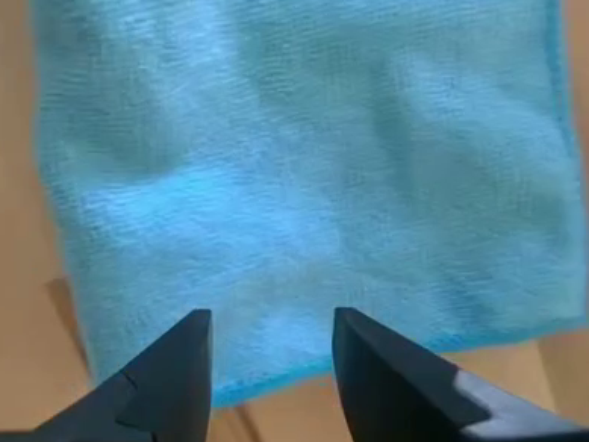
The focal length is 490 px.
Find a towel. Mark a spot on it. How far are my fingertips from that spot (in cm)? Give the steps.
Where the fingertips would meet: pixel (274, 329), depth ≈ 10.9 cm
Towel: pixel (308, 155), depth ≈ 13.9 cm
Ahead = object depth - fingertip depth = 13.9 - 10.9 = 3.0 cm
Right of the fingertips ≈ 1.2 cm
Down from the fingertips ≈ -4.4 cm
Total distance = √(ahead² + right² + down²) = √(3.0² + 1.2² + (-4.4)²) = 5.5 cm
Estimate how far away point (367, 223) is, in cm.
14.1
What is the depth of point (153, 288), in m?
0.141
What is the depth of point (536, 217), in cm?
14.0
